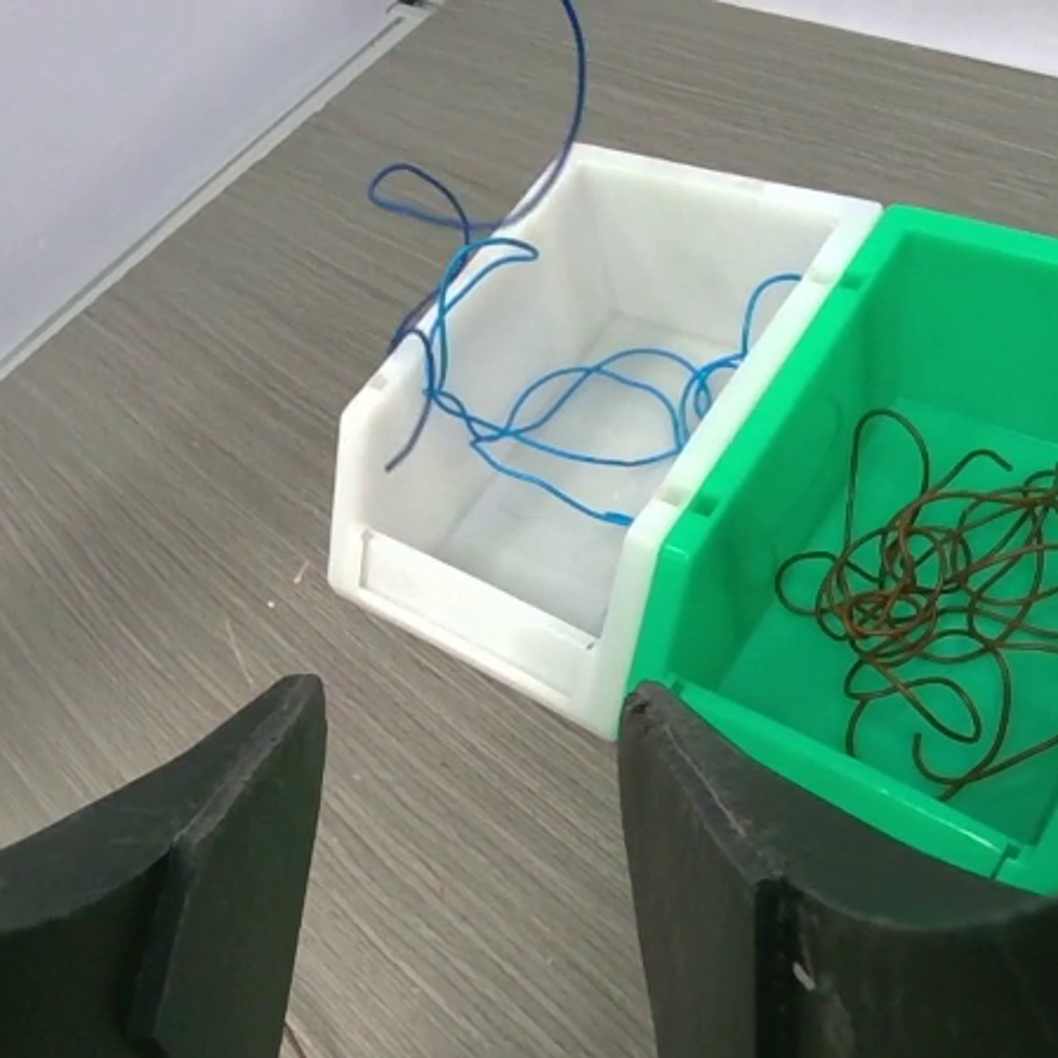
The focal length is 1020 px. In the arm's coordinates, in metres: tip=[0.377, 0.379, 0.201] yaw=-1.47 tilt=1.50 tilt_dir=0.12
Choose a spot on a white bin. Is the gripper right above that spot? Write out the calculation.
White bin: at (668, 246)
Where the gripper would land: (640, 995)
Error right in the picture ≈ 0.042 m
Error up in the picture ≈ 0.244 m
Picture right, in the arm's axes = (cos(yaw), sin(yaw)) = (cos(-1.47), sin(-1.47)) = (0.101, -0.995)
Picture up, in the arm's axes = (-sin(yaw), cos(yaw)) = (0.995, 0.101)
Move = error right × picture right + error up × picture up = 0.042 × (0.101, -0.995) + 0.244 × (0.995, 0.101) = (0.247, -0.017) m
New position = tip + move = (0.377, 0.379) + (0.247, -0.017) = (0.624, 0.362) m
Length of the move = √(0.247² + (-0.017)²) = 0.248 m
Lined up (within 0.02 m)? 0.248 ≥ 0.02, so no
